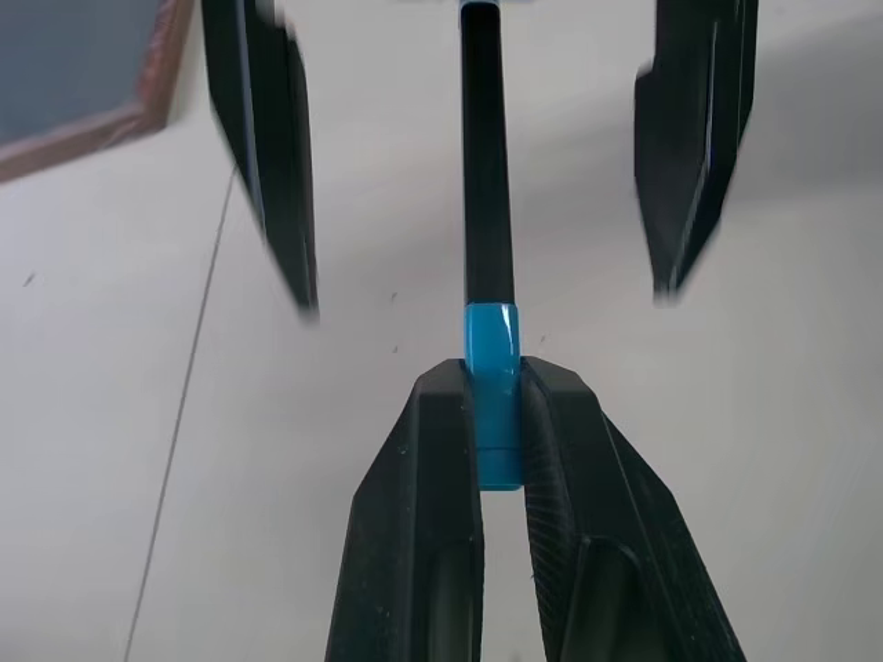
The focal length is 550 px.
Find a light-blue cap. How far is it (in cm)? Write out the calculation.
Location: (493, 415)
Opposite edges: (491, 303), (493, 490)
Span in the image = √((493 - 491)² + (490 - 303)²) = 187 px
Real span ≈ 3.4 cm
Depth = focal length · real span / span in the image = 550 · 3.4 / 187 = 10.0 cm
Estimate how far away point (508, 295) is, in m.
0.10
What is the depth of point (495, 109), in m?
0.12
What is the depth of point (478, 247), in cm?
10.7
